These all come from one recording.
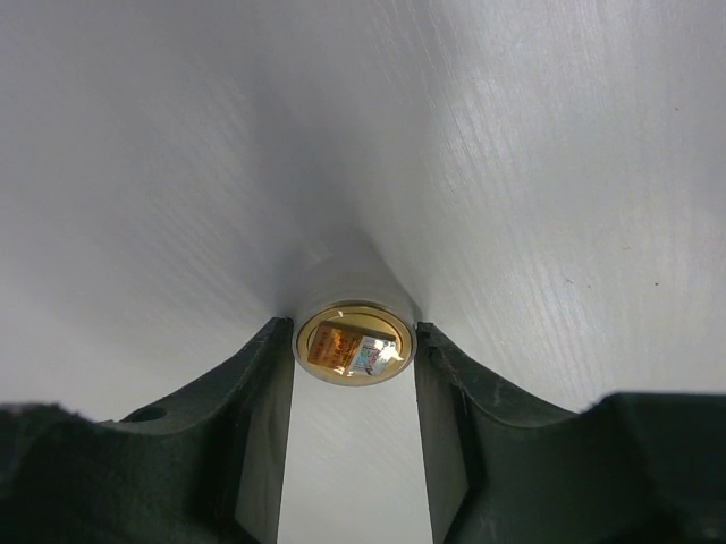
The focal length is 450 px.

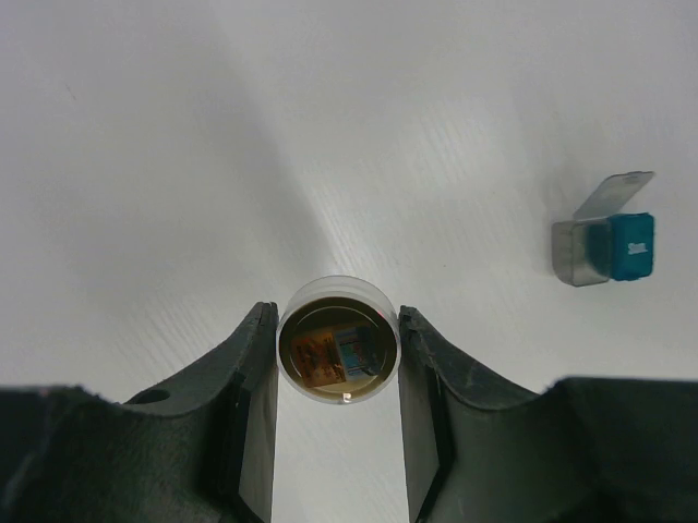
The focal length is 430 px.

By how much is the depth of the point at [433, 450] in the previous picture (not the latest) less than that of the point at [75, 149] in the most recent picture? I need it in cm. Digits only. 10.8
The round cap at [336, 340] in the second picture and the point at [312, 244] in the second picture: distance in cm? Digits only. 11.5
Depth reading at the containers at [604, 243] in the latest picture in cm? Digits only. 25.2
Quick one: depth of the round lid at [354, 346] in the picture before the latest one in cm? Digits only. 13.7
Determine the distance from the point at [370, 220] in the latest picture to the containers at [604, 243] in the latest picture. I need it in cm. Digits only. 14.0
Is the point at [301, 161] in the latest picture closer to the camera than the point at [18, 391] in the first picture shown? No.
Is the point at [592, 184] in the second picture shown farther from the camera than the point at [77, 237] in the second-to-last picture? Yes.
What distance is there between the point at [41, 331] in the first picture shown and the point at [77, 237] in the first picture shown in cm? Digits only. 4.8
